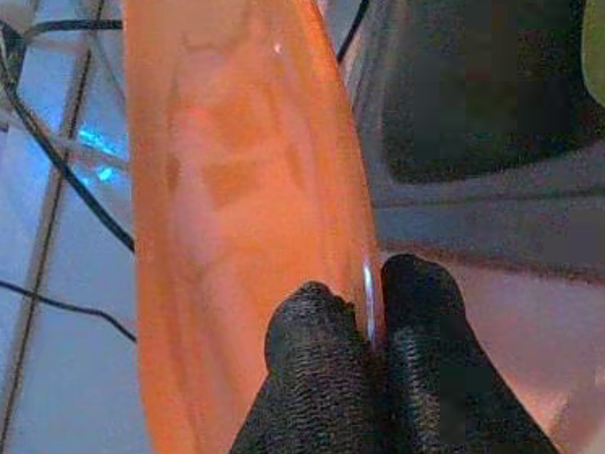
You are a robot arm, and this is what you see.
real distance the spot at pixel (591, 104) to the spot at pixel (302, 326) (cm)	40.7
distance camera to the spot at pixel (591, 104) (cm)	42.9
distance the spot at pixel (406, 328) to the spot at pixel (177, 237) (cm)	18.0
